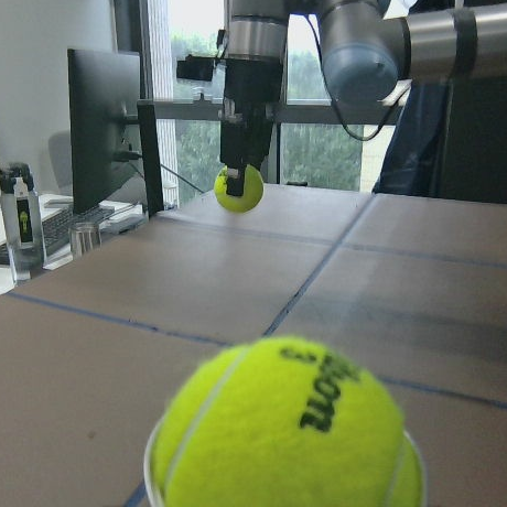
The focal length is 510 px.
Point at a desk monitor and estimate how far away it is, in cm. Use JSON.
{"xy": [104, 77], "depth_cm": 108.1}
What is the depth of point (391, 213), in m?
1.131
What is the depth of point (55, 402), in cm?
50.9
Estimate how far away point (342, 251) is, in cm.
90.9
